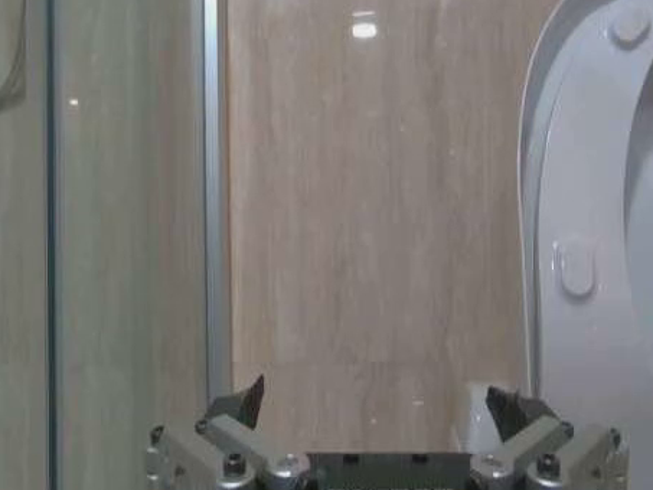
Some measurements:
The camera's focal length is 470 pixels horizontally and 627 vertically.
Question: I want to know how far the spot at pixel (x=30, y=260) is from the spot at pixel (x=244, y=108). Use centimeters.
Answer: 45.5 cm

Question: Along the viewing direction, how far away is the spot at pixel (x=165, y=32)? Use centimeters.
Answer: 75.9 cm

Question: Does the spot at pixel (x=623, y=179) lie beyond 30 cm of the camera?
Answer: yep

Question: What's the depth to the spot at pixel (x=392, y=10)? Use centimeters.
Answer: 78.4 cm

